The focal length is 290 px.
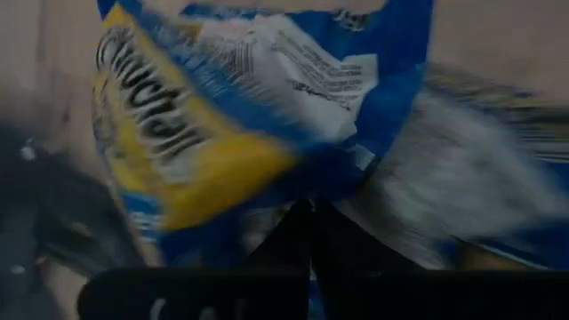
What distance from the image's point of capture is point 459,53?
153 mm

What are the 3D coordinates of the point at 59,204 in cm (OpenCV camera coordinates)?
(-17.0, 3.2, 21.3)

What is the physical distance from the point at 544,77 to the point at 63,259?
348mm

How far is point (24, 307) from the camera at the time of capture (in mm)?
251

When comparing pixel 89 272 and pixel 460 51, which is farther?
pixel 89 272

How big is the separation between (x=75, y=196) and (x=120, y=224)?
39 millimetres

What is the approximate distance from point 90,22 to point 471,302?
23.6 cm

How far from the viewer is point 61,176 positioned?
209mm

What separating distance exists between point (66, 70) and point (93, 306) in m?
0.22

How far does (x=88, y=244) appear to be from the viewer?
222 mm

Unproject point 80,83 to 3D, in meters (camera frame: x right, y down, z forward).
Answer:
(-0.142, -0.055, 0.197)

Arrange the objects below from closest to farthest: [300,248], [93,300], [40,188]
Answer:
[93,300], [300,248], [40,188]

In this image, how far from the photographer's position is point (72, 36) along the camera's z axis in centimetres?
18.7

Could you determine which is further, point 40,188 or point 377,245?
point 40,188

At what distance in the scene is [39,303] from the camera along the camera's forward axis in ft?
0.84

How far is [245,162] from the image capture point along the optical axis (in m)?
0.08

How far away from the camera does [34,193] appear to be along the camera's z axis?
0.695ft

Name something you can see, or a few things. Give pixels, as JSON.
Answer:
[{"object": "blue-and-yellow packet", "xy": [306, 192]}]
